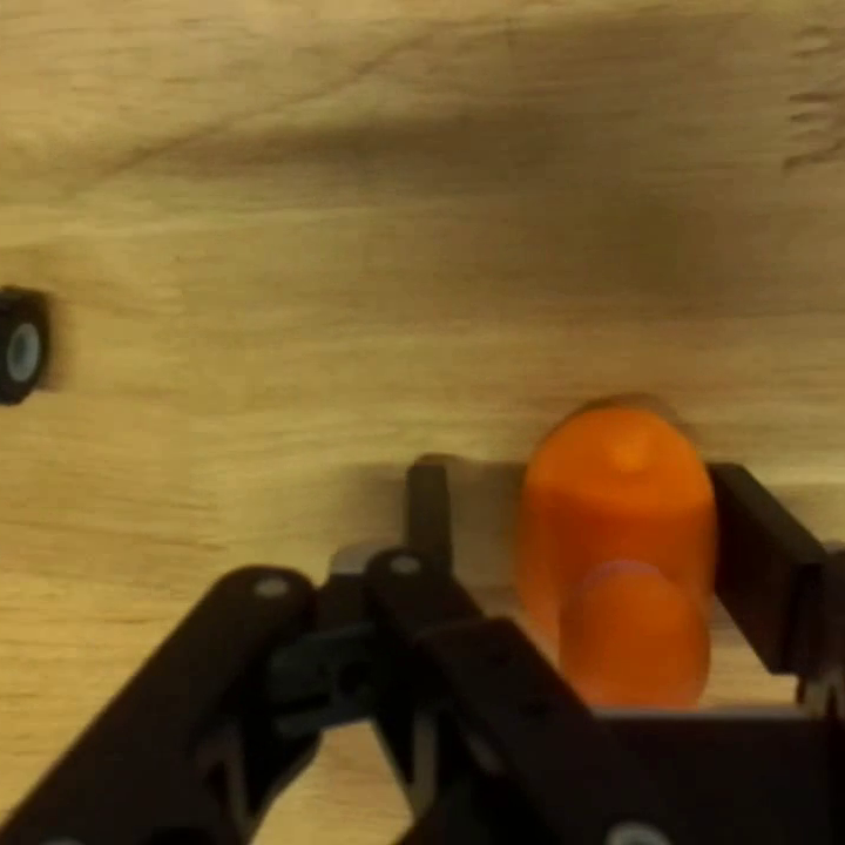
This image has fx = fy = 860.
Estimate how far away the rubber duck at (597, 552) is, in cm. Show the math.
Physical size ≈ 3.5 cm
Edges: (515, 550), (715, 556)
Size in pixels = √((715 − 515)² + (556 − 550)²) = 200 px
Distance = focal length × physical size / size in pixels = 860 × 3.5 / 200 = 15.1 cm
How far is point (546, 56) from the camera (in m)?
0.145
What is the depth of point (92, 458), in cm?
18.0
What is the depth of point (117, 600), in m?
0.191
